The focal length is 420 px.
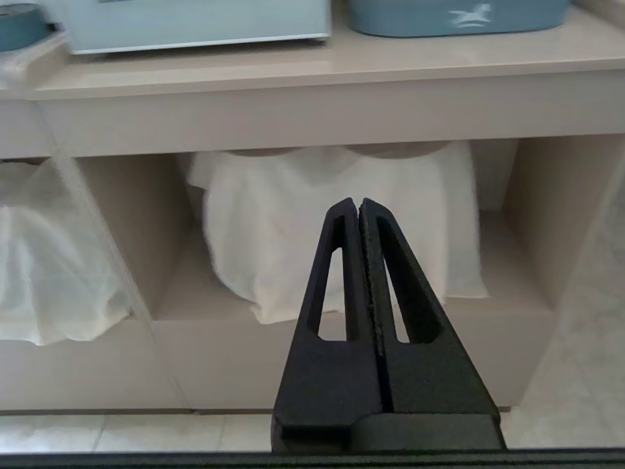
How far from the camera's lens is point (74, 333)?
35.28 inches

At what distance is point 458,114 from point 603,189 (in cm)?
29.1

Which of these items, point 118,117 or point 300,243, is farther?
point 300,243

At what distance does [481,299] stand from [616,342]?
63.7cm

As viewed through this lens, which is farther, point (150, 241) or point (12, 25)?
point (150, 241)

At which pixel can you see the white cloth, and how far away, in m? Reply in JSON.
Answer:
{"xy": [287, 226], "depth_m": 0.808}

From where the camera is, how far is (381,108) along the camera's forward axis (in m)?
0.557

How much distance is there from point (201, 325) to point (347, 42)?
0.610m

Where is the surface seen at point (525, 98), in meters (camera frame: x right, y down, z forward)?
(0.278, -0.178, 0.541)

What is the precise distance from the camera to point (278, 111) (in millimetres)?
566

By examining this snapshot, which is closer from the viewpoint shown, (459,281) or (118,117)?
(118,117)

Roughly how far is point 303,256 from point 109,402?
0.709 m

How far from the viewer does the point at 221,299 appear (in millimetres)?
913

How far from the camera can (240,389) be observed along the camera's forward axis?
1044 mm

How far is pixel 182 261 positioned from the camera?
100.3 centimetres

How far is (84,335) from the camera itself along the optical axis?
0.894 metres

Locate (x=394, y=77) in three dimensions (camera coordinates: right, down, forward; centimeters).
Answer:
(10.3, -19.7, 52.7)

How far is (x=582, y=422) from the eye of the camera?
1051 millimetres
